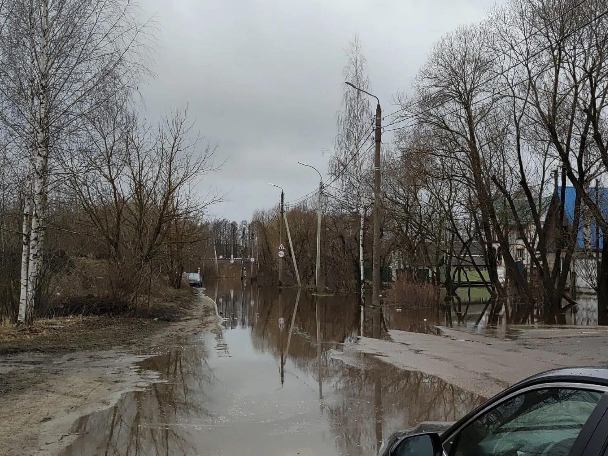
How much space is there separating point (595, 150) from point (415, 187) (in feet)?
32.6

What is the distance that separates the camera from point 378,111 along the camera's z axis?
26.8 m

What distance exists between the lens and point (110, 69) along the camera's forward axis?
671 inches

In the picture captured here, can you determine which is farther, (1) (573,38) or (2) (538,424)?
(1) (573,38)

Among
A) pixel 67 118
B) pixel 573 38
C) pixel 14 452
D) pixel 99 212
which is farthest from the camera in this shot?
pixel 99 212

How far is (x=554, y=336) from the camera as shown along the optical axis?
15.2 meters

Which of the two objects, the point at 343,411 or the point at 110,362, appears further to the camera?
the point at 110,362

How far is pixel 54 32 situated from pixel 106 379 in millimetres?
9504

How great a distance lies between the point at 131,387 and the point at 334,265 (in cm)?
2994

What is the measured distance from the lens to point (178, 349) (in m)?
14.2

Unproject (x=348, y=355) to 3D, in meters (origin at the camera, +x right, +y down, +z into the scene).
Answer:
(0.91, 2.58, 12.86)

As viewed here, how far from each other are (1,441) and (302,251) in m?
39.8

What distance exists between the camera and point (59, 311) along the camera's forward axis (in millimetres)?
19775

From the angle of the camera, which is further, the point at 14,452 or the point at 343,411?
the point at 343,411

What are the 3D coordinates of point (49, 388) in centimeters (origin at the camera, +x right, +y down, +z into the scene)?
(-356, 228, 958)

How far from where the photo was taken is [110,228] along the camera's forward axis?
81.7 ft

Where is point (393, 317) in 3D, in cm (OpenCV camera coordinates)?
(324, 320, 2265)

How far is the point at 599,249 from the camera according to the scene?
31339mm

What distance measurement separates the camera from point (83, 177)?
21.4m

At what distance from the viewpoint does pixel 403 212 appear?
33478 millimetres

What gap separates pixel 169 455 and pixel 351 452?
1733 millimetres

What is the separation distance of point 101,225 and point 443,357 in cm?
1566

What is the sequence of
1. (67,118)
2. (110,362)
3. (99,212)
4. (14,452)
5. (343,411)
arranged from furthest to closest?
(99,212) → (67,118) → (110,362) → (343,411) → (14,452)
